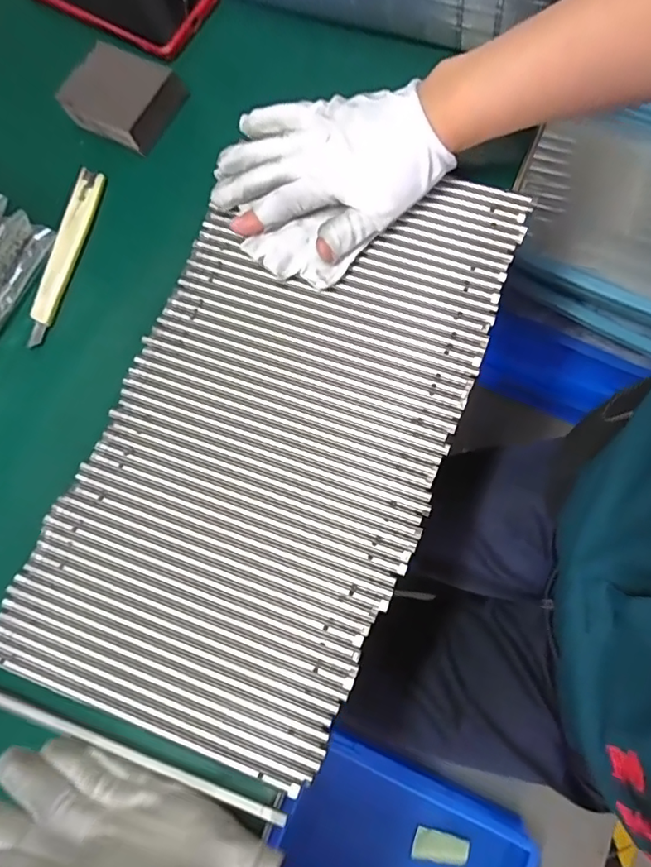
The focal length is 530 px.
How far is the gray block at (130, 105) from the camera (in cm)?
40.9
